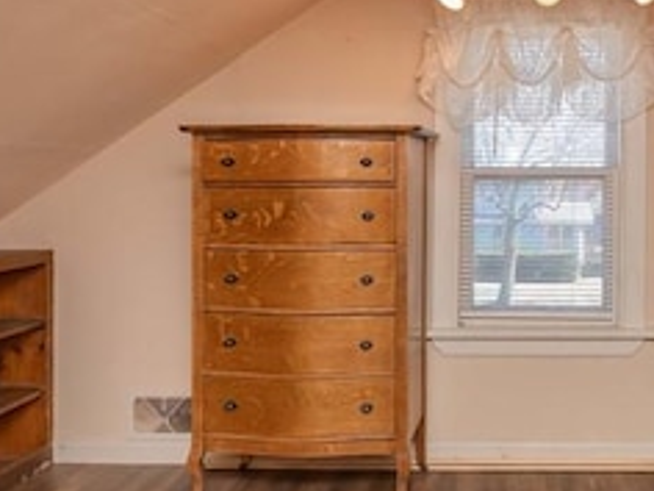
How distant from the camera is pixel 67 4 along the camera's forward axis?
7.12 feet

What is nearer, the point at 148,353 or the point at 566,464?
the point at 566,464

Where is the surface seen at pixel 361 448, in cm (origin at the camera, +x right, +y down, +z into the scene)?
(15, 72, 263)

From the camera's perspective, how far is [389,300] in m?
2.57

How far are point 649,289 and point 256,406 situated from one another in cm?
164

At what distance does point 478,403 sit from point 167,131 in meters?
1.77

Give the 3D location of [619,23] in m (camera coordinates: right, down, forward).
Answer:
(1.21, -0.92, 2.74)

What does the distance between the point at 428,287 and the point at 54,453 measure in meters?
1.74

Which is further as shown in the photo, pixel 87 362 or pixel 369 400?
pixel 87 362

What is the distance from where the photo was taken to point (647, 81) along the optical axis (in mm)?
2746

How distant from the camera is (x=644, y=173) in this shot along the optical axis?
2809mm

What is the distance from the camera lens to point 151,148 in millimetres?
3353

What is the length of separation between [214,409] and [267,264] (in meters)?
0.56

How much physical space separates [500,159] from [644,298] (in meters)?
0.87

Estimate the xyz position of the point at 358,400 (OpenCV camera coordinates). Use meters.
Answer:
(0.14, 0.55, 2.63)

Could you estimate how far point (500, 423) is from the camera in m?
3.03

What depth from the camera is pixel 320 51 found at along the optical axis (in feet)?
10.4

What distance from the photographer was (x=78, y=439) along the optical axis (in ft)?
11.4

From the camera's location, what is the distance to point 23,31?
7.18ft

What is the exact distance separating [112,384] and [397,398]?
55.5 inches
